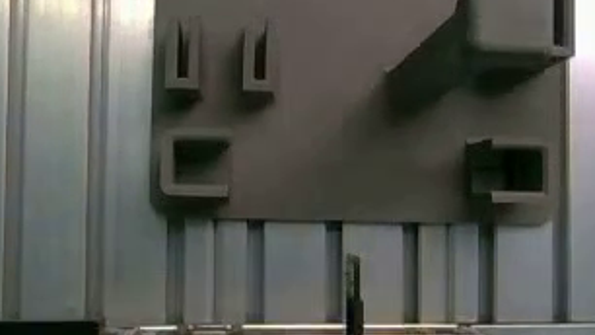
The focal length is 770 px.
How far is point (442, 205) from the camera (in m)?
0.391
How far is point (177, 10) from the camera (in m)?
0.380
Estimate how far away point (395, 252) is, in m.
0.391
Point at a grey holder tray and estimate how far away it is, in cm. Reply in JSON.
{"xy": [364, 10], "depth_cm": 38.9}
